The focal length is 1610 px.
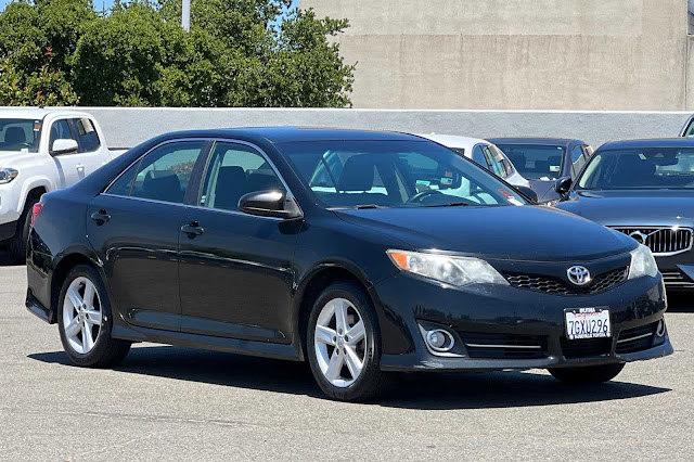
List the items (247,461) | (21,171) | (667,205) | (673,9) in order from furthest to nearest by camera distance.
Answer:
1. (673,9)
2. (21,171)
3. (667,205)
4. (247,461)

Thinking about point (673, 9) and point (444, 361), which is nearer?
point (444, 361)

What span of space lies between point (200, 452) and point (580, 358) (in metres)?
2.23

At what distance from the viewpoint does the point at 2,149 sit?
65.1 feet

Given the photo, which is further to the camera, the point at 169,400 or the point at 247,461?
the point at 169,400

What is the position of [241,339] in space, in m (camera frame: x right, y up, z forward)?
(-0.60, -0.62, 9.15)

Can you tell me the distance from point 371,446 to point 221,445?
68 centimetres

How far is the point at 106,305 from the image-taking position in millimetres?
10055

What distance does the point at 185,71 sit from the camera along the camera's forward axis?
41688mm

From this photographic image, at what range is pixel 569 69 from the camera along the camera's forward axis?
65.1 meters

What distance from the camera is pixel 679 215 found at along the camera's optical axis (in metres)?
13.4

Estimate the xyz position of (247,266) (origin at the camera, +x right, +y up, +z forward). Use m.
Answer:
(-0.56, -0.20, 9.02)

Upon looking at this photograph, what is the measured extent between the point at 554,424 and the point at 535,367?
45 centimetres

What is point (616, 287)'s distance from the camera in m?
8.42

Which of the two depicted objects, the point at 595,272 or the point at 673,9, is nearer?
the point at 595,272

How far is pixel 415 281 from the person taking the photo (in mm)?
8133

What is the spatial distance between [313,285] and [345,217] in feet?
1.34

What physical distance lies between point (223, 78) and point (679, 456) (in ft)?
131

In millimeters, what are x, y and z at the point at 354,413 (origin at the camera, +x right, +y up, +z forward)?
(36, -926, 8148)

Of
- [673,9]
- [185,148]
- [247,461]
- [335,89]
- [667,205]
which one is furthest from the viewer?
[673,9]

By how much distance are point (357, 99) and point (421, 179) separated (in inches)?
2274

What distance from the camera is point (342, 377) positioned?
854 cm

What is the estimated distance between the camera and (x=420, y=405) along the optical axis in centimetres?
847
